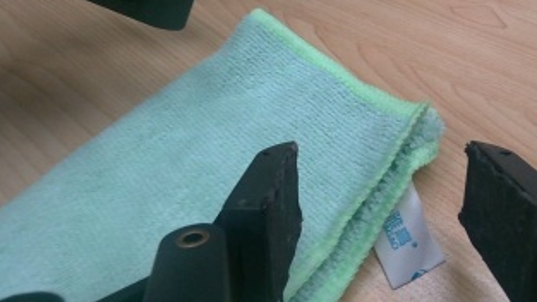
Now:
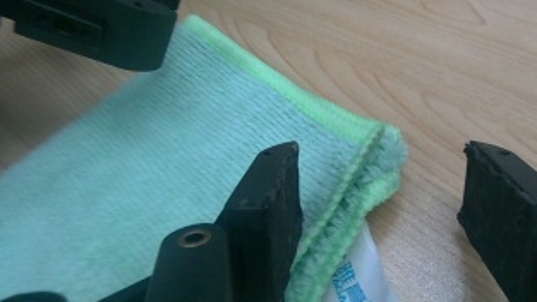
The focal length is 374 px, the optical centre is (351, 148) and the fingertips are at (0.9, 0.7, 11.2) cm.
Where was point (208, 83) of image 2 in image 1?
[271, 66]
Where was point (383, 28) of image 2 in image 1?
[417, 27]
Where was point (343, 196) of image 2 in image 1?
[394, 158]
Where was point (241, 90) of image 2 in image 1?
[300, 73]
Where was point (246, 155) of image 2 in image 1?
[308, 125]
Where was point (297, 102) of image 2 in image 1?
[349, 84]
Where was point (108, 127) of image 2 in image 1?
[184, 101]
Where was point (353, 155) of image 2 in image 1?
[401, 127]
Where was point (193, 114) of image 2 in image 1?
[257, 92]
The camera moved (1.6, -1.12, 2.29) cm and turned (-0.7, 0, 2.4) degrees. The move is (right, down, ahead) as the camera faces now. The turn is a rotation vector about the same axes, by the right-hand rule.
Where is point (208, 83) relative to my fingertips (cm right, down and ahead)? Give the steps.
In image 1: (271, 66)
Lens distortion: small
Without the rotation = (271, 66) rotated by (0.7, 0, -2.4) degrees = (267, 65)
Disparity in x = 267 − 208 = 59 px
Pixels from centre = 267 − 351 = -84 px
Depth = (focal length × move right − pixels from centre × move ahead) ÷ disparity = (374 × 1.6 − (-84) × 2.29) ÷ 59 = (598.4 − (-192.36)) ÷ 59 = 790.76 ÷ 59 = 13.4 cm
Right of the camera = (x − centre x) × depth ÷ focal length = (208 − 351) × 13.4 ÷ 374 = -5.1 cm
Down from the camera = (y − centre y) × depth ÷ focal length = (83 − 148) × 13.4 ÷ 374 = -2.3 cm
Offset = (right, down, depth) − fingertips = (-5.1, -2.3, 13.4) − (0.9, 0.7, 11.2) = (-6.0, -3.0, 2.2) cm
Between the fingers? no
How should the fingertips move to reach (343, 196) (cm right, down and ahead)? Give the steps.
In image 1: (394, 158)
Lens distortion: small
Without the rotation = (394, 158) rotated by (0.7, 0, -2.4) degrees = (394, 152)
Disparity in x = 394 − 343 = 51 px
Pixels from centre = 394 − 351 = 43 px
Depth = (focal length × move right − pixels from centre × move ahead) ÷ disparity = (374 × 1.6 − 43 × 2.29) ÷ 51 = (598.4 − 98.47) ÷ 51 = 499.93 ÷ 51 = 9.8 cm
Right of the camera = (x − centre x) × depth ÷ focal length = (343 − 351) × 9.8 ÷ 374 = -0.2 cm
Down from the camera = (y − centre y) × depth ÷ focal length = (196 − 148) × 9.8 ÷ 374 = 1.3 cm
Offset = (right, down, depth) − fingertips = (-0.2, 1.3, 9.8) − (0.9, 0.7, 11.2) = (-1.1, 0.6, -1.4) cm
Between the fingers? yes
